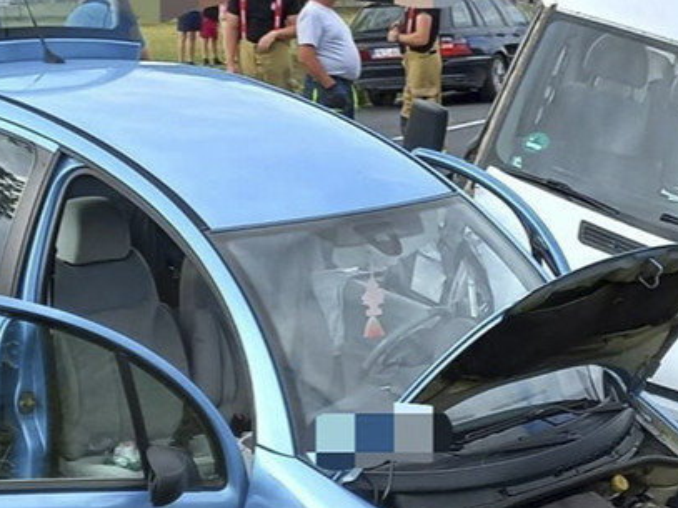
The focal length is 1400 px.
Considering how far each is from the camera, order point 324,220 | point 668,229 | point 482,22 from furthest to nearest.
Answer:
point 482,22 → point 668,229 → point 324,220

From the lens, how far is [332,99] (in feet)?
33.4

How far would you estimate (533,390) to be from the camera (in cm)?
380

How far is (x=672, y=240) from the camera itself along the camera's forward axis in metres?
5.05

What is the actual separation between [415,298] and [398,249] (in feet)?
0.54

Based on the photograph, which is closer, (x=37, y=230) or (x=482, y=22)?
(x=37, y=230)

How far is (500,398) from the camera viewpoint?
3697 mm

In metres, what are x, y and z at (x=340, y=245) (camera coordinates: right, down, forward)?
(0.00, -0.02, 3.86)

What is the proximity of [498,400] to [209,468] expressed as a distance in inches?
31.8

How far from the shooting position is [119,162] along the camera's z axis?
396 cm

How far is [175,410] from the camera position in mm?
3373

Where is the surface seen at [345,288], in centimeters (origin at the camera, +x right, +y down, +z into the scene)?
(2, 9, 377)

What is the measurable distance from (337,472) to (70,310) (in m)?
1.17

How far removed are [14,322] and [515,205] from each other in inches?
77.4

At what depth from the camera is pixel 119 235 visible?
4.21 m

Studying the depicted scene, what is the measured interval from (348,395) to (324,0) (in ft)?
23.2

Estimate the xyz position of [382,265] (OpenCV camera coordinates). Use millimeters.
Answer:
(121, 33, 3897)

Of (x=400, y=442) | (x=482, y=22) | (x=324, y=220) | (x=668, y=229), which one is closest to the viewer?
(x=400, y=442)

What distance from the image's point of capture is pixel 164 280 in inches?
168

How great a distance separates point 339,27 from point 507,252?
231 inches

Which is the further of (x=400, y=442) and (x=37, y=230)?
(x=37, y=230)

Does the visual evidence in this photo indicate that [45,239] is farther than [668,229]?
No

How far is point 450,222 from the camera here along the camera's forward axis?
4.21m
